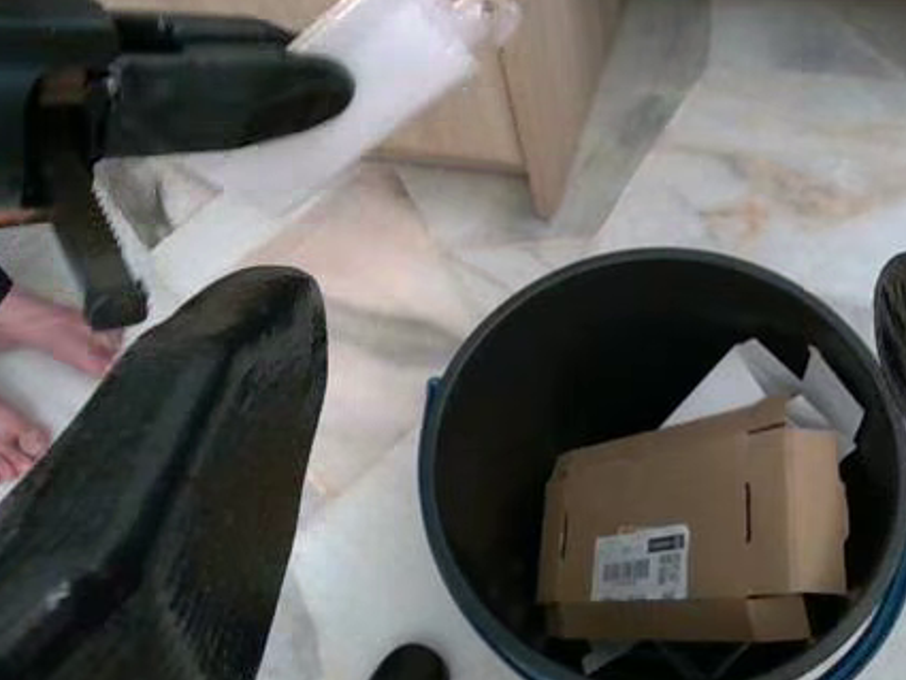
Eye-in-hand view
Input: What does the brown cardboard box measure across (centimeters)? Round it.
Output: 15
